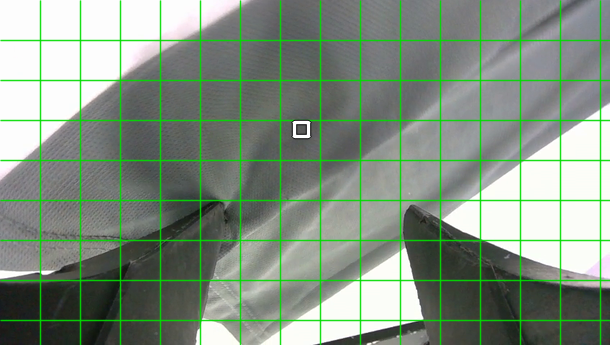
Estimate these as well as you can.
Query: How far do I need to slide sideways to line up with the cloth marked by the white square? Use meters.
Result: left by 0.004
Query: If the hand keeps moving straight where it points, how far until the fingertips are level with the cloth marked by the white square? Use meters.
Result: 0.023
